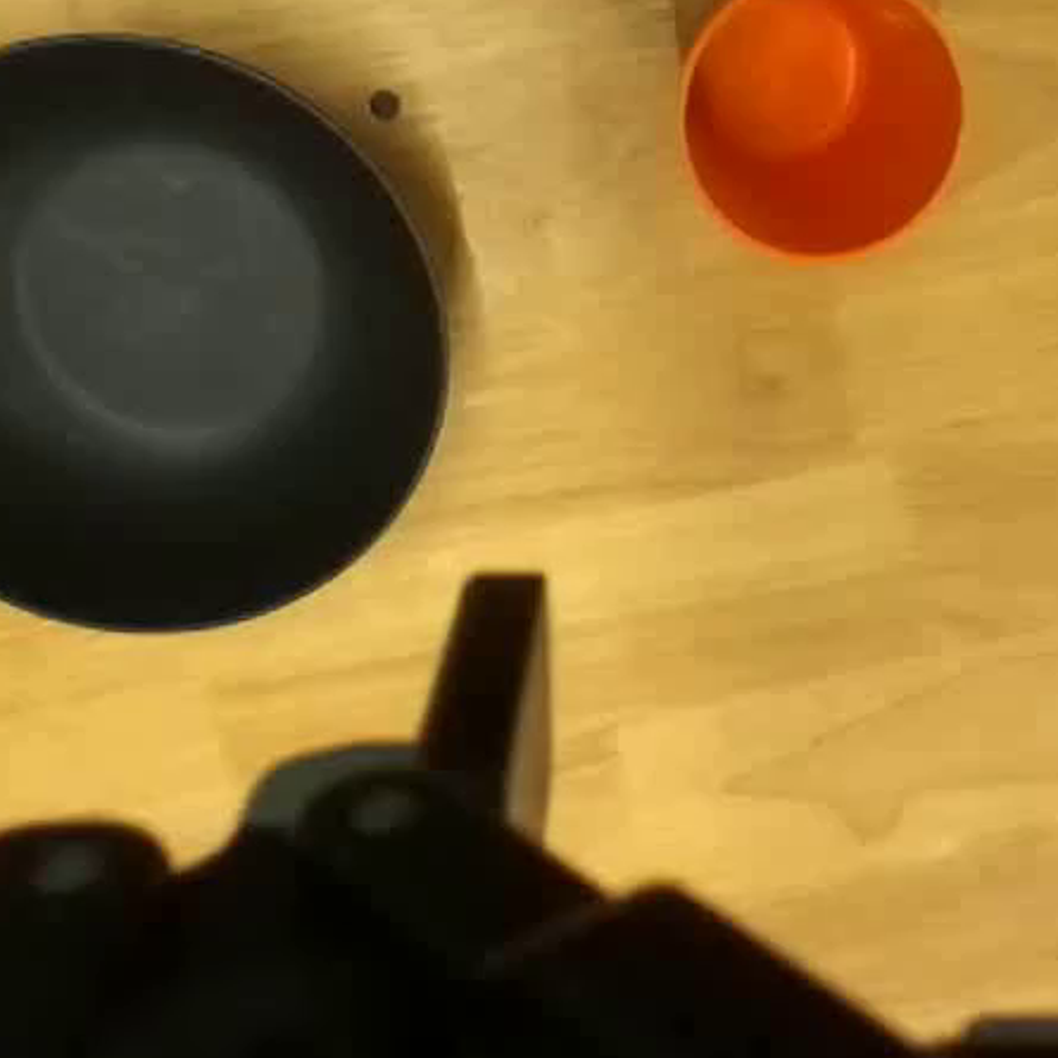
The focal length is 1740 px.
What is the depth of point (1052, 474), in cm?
58.4
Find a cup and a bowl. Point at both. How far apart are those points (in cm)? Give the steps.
Cup: pixel (821, 115), depth ≈ 51.9 cm
Bowl: pixel (129, 331), depth ≈ 52.7 cm
Gap in the image plane ≈ 21.8 cm
Depth gap = 52.7 − 51.9 = 0.8 cm
Straight-line distance = √(gap in the image plane² + depth gap²) = √(21.8² + 0.8²) = 21.8 cm
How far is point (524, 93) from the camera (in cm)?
52.4
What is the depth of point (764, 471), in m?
0.574
